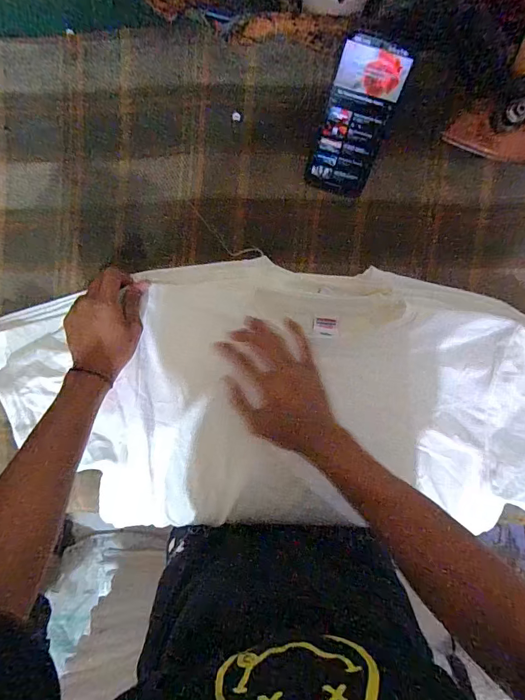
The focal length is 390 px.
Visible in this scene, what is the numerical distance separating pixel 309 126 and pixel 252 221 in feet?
0.451

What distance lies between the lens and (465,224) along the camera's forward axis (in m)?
0.536

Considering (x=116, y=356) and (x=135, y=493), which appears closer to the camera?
(x=116, y=356)

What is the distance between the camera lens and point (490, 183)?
1.707 feet

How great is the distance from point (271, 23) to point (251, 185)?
0.172m

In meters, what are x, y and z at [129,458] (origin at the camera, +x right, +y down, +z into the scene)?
(-0.181, 0.148, 0.526)

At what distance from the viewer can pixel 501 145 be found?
49.6 centimetres

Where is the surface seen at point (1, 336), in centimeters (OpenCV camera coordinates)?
(-34.6, -1.7, 51.3)

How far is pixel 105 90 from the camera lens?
0.502 metres

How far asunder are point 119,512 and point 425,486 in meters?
0.433

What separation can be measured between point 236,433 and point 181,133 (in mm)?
410

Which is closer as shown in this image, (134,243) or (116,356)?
(116,356)

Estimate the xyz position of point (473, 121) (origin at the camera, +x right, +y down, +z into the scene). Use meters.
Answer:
(0.267, -0.290, 0.490)

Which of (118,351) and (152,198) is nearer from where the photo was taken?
(118,351)

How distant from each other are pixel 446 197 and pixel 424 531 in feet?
1.383

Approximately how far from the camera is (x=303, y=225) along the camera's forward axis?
1.746ft

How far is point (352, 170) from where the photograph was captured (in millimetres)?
499

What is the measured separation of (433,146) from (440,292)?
194mm

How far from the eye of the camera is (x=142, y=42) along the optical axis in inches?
19.15

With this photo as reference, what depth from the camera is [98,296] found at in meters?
0.458

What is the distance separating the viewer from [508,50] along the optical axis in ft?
1.491
